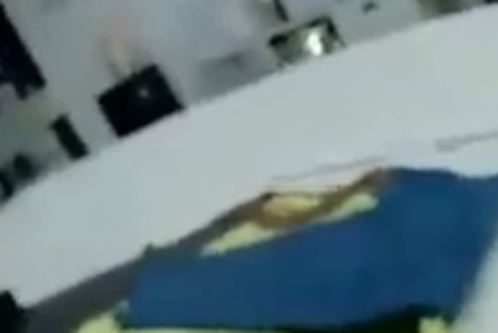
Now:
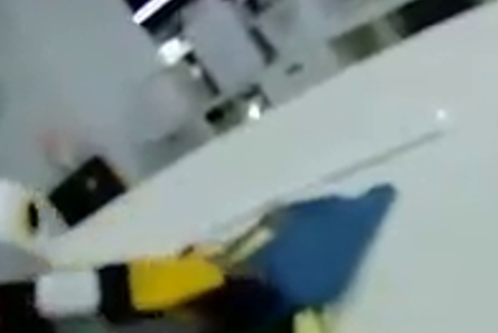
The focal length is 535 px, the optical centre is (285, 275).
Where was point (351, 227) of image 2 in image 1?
[473, 215]
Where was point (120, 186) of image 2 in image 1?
[176, 103]
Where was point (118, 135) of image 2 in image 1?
[177, 49]
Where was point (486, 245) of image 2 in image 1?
out of view
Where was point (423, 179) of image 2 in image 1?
out of view
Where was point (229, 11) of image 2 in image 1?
out of view
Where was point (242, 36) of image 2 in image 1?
out of view
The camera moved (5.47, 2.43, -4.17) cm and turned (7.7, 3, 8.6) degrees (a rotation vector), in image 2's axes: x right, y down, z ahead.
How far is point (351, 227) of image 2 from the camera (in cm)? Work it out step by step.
Same point in image 1: (473, 215)
Lens distortion: too large to triangulate
Depth by eye ≈ 37.9 cm
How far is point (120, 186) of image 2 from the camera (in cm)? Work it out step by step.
Same point in image 1: (176, 103)
Lens distortion: too large to triangulate
Depth by eye ≈ 288.4 cm
